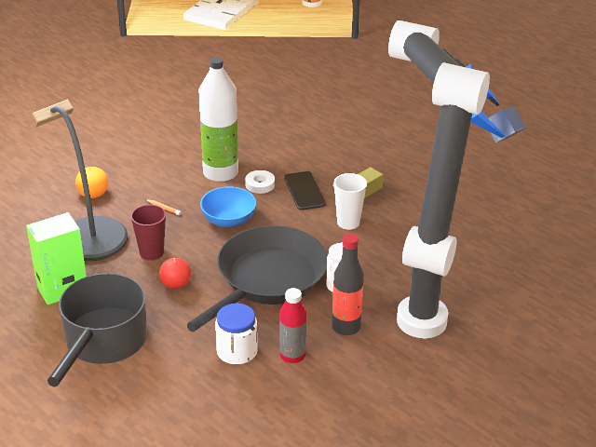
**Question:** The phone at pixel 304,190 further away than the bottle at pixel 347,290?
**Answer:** yes

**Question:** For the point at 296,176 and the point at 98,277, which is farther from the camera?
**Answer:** the point at 296,176

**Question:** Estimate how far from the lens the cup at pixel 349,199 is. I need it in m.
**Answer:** 2.46 metres

